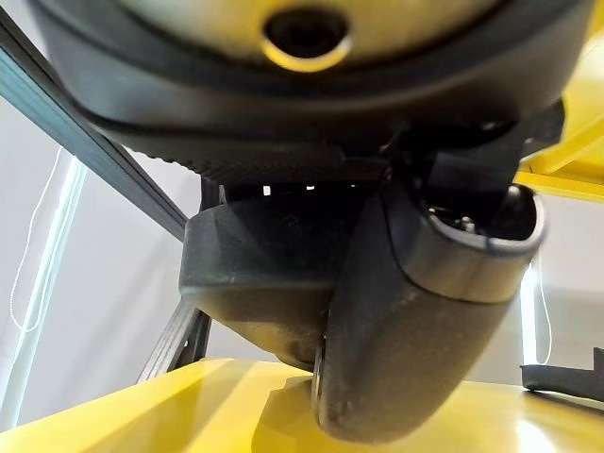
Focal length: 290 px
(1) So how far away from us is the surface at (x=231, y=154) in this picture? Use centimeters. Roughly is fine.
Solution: approx. 6 centimeters
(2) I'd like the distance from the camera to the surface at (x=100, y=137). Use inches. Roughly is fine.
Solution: approx. 7 inches
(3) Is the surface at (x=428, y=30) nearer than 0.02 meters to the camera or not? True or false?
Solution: false
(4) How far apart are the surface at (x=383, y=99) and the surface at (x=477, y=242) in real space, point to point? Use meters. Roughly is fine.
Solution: approx. 0.03 meters
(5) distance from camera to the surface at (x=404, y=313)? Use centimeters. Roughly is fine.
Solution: approx. 6 centimeters
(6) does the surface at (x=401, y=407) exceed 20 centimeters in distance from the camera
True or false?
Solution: false
